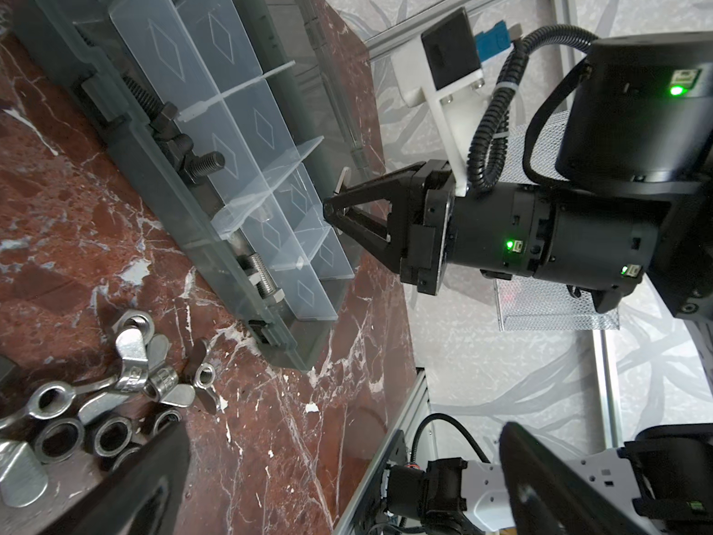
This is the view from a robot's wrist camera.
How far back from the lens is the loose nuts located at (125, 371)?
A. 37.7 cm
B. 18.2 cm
B
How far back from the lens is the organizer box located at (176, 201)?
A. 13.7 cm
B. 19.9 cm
B
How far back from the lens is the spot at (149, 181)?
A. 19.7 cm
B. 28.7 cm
A
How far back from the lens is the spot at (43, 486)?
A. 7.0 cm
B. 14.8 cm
B
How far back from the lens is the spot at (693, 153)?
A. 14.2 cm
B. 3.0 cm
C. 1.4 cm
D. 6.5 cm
A
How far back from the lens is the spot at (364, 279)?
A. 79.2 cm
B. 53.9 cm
B
